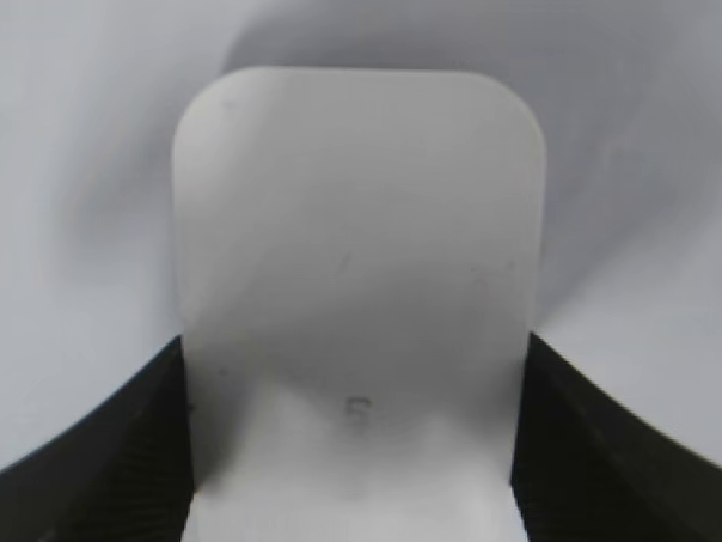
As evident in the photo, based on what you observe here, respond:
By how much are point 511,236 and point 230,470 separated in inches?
2.65

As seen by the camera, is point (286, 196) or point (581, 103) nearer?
point (286, 196)

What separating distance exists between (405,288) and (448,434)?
0.098 ft

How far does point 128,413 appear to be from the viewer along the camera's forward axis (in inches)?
3.44

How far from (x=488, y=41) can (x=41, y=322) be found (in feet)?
0.419

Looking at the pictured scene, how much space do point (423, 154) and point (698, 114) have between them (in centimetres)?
8.6

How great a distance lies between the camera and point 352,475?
0.114 metres

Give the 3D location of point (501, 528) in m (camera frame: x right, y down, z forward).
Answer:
(0.027, 0.050, 0.118)

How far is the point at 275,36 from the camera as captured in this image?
0.414 feet

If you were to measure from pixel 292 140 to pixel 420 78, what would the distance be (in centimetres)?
2.3

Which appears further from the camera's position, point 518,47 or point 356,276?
point 518,47

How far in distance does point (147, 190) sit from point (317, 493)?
0.076 meters

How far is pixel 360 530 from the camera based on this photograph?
4.60 inches

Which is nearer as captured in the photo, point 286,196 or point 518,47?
point 286,196

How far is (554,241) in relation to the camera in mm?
153

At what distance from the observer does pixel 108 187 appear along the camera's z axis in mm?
135

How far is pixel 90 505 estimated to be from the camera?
0.222ft

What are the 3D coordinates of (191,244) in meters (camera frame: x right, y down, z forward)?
(-0.029, -0.004, 0.100)

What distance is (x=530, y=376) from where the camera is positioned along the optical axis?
102 mm

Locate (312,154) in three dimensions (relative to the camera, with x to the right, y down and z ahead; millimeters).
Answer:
(-8, -19, 96)

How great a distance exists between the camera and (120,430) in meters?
0.083
